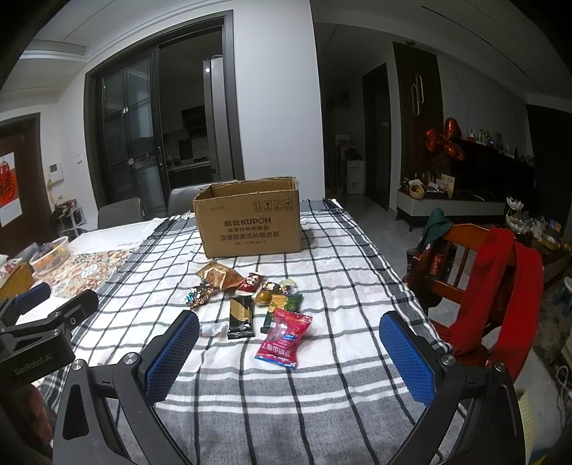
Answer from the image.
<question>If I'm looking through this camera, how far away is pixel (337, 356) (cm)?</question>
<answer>26.3 centimeters</answer>
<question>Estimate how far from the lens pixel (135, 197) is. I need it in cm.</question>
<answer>167.1 centimeters</answer>
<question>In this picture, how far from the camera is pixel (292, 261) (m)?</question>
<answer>0.489 meters</answer>
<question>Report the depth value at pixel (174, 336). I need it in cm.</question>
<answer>8.1 centimeters</answer>
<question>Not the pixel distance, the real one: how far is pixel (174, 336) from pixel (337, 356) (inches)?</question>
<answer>9.5 inches</answer>
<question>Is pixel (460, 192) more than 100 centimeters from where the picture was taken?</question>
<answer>yes</answer>
